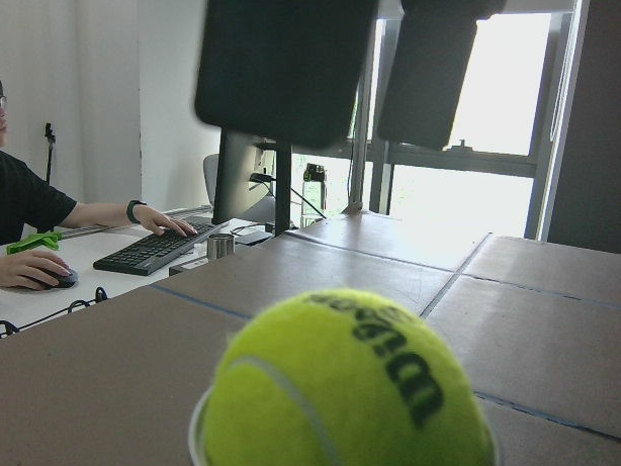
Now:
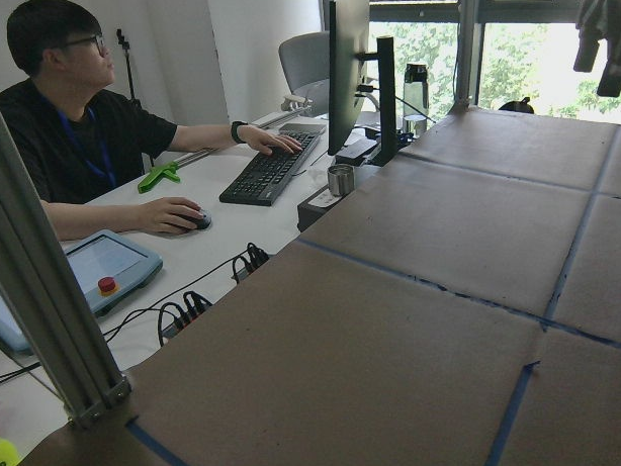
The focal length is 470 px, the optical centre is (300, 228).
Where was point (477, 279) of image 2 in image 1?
hidden
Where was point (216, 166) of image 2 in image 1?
[103, 240]
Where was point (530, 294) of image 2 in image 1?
hidden
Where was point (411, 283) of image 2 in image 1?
hidden
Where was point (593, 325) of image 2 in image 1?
hidden
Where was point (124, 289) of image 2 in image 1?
out of view
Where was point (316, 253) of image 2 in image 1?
[165, 296]
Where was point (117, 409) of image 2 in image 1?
out of view
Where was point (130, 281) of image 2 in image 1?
out of view
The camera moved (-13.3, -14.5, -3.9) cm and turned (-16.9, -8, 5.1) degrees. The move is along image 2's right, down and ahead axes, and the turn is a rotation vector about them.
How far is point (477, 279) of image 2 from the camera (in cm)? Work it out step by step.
Same point in image 1: hidden, so can't triangulate
Depth by eye ≈ 70.6 cm
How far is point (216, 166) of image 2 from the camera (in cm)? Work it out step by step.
Same point in image 1: (103, 240)
Lens distortion: small
Corrected for the turn = (103, 240) rotated by (16.9, 8, -5.1) degrees = (168, 116)
Disparity in y = 116 − 166 = -50 px
Pixels from centre = 116 − 228 = -112 px
Depth = (focal length × move down − pixels from centre × move ahead) / disparity = (470 × (-14.5) − (-112) × (-3.9)) / (-50) = (-6815 − 436.8) / (-50) = -7251.8 / (-50) = 145.0 cm
